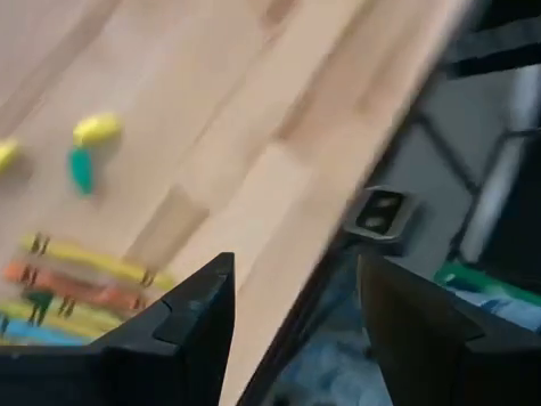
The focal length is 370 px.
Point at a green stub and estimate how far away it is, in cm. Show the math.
Position in the image: (80, 157)
Opposite edges: (78, 147), (83, 194)
Span in pixels = sqrt((83 - 78)**2 + (194 - 147)**2) = 47 px
Actual span ~ 2.6 cm
Depth = focal length * actual span / span in pixels = 370 * 2.6 / 47 = 20.5 cm
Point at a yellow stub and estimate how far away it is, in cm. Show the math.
Position in the image: (100, 126)
Opposite edges: (74, 137), (119, 120)
Span in pixels = sqrt((119 - 74)**2 + (137 - 120)**2) = 48 px
Actual span ~ 2.6 cm
Depth = focal length * actual span / span in pixels = 370 * 2.6 / 48 = 20.0 cm
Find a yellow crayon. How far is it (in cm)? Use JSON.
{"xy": [38, 243], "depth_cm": 19.7}
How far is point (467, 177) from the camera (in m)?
1.898
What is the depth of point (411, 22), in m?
0.335
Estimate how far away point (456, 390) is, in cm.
6.1
